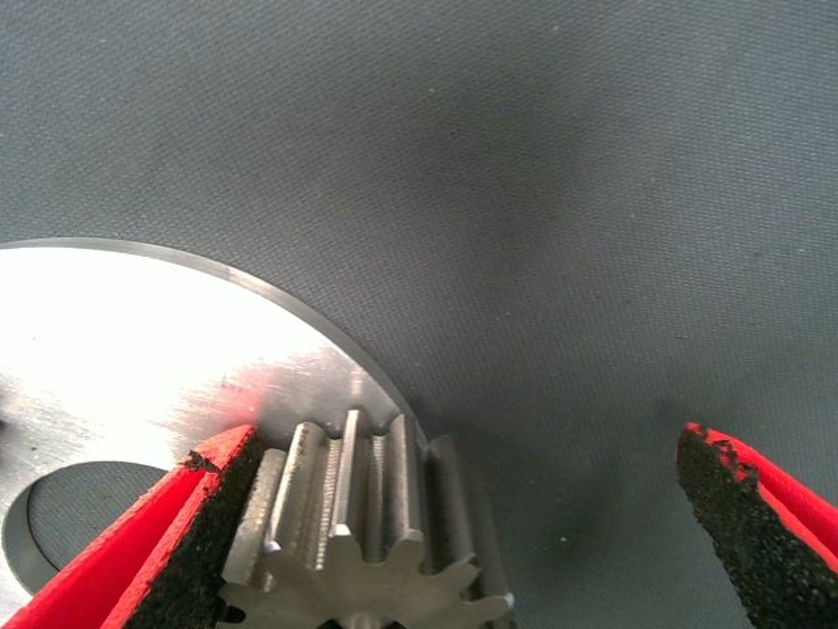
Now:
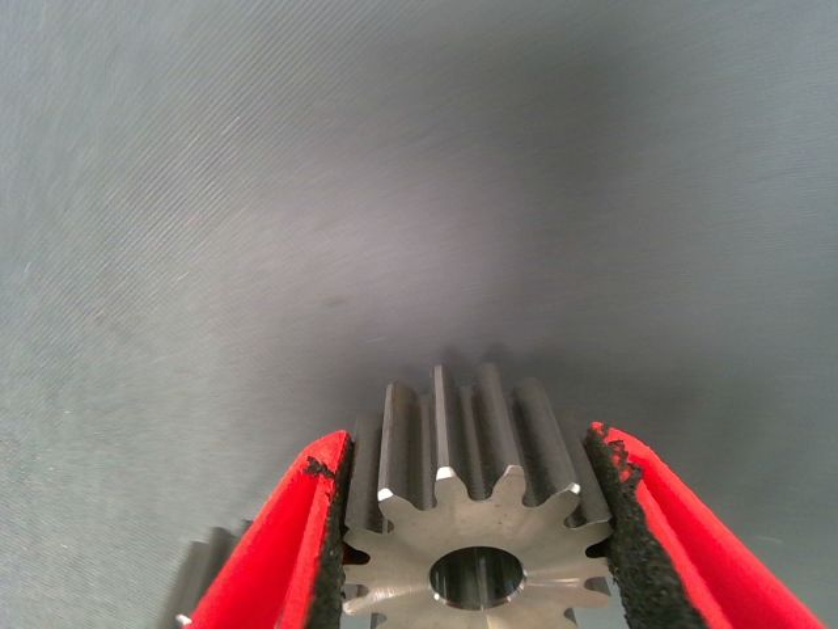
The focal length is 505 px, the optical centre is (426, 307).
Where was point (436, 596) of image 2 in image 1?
out of view
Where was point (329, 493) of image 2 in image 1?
on the gripper
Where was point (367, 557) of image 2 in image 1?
on the gripper
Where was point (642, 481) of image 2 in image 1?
on the gripper
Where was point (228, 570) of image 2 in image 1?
on the gripper
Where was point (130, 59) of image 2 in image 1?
out of view
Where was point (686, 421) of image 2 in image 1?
out of view
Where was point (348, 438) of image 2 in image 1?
on the gripper
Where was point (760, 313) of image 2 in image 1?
out of view
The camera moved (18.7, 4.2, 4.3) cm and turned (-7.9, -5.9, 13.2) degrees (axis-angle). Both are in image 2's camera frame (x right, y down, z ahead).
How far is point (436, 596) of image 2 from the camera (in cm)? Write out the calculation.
Match in image 1: out of view, so can't triangulate
Depth by eye: about 8.3 cm
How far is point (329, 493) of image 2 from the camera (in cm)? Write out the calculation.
Match in image 1: it moves with the camera, so can't triangulate
Depth by eye: about 7.5 cm
